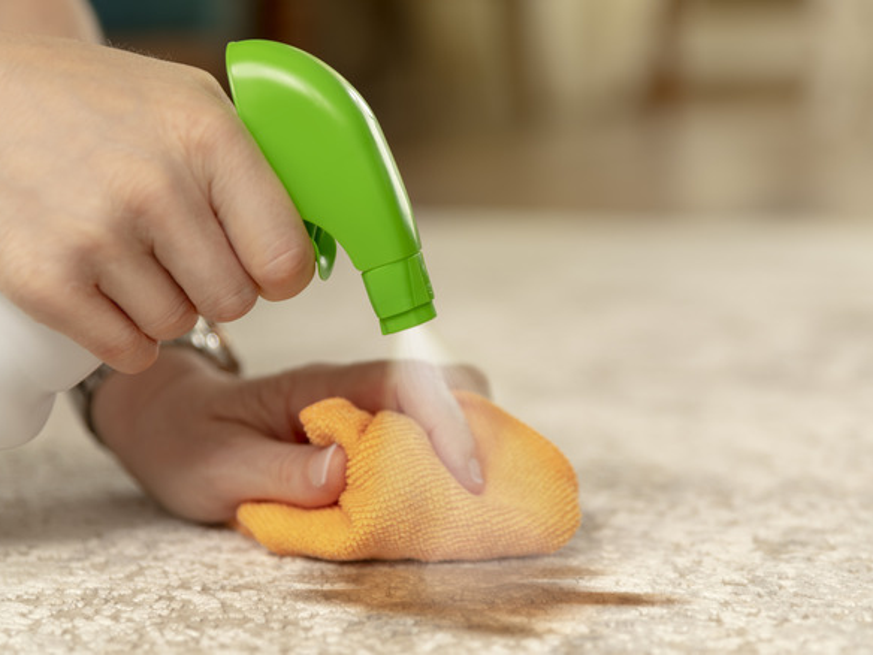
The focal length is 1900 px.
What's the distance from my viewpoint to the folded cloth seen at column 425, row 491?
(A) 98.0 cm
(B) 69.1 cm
B

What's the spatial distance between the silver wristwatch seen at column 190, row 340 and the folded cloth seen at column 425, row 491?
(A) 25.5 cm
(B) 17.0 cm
B

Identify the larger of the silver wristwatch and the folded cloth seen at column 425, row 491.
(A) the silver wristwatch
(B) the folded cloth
B

